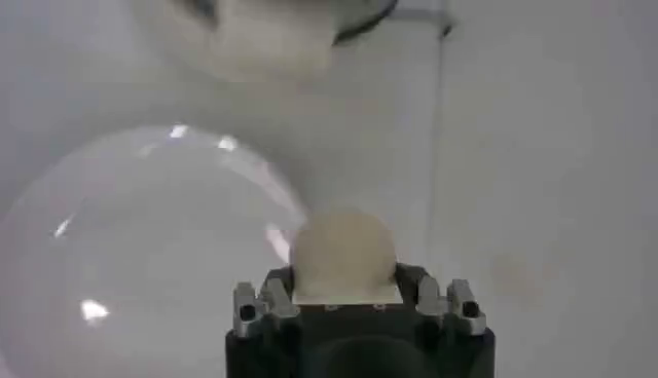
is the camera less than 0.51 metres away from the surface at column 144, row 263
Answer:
Yep.
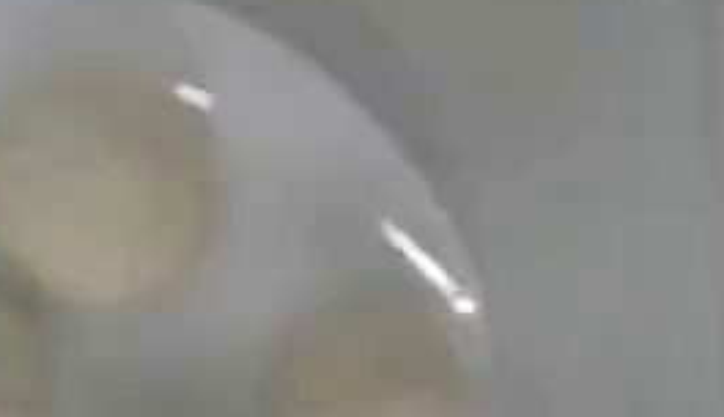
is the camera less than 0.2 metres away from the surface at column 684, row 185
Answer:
Nope.
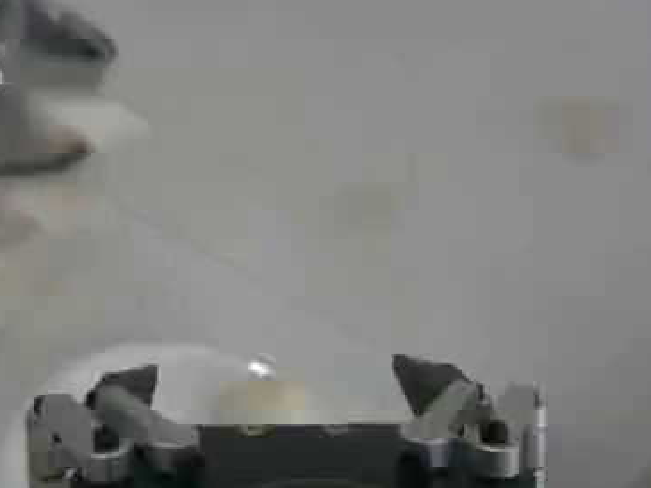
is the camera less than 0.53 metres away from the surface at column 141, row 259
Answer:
Nope.
